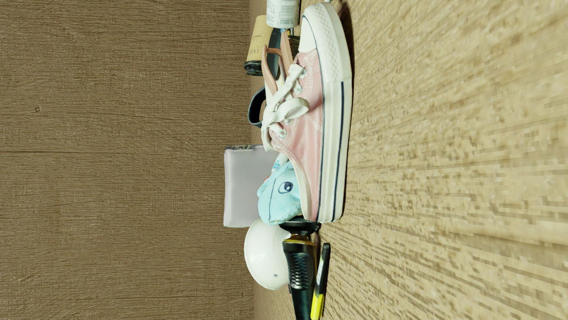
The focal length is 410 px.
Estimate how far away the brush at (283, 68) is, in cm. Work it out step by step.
Edge pixels: (285, 30), (267, 102)
True span across the line of sight ≈ 11.3 cm
Apparent span = √((285 - 267)² + (102 - 30)²) = 74 px
Depth = focal length · true span / apparent span = 410 · 11.3 / 74 = 62.6 cm
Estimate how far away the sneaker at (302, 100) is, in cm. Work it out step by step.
Edge pixels: (310, 5), (306, 219)
True span across the line of sight ≈ 23.4 cm
Apparent span = √((310 - 306)² + (219 - 5)²) = 214 px
Depth = focal length · true span / apparent span = 410 · 23.4 / 214 = 44.8 cm
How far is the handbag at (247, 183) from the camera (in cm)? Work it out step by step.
Edge pixels: (249, 144), (249, 226)
True span across the line of sight ≈ 19.8 cm
Apparent span = 226 - 144 = 82 px
Depth = focal length · true span / apparent span = 410 · 19.8 / 82 = 99.0 cm
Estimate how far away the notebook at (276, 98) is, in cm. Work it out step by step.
Edge pixels: (282, 30), (282, 136)
True span across the line of sight ≈ 21.8 cm
Apparent span = 136 - 30 = 106 px
Depth = focal length · true span / apparent span = 410 · 21.8 / 106 = 84.3 cm
